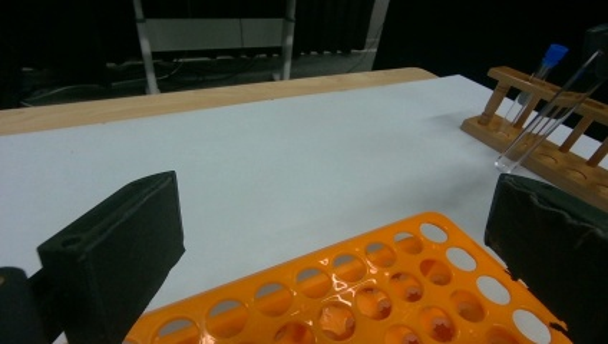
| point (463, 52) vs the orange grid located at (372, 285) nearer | The orange grid located at (372, 285). |
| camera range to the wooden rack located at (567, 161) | 361 mm. |
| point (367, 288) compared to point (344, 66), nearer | Point (367, 288). |
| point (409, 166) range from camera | 340 mm. |
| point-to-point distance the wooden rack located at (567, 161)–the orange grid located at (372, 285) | 343 mm. |
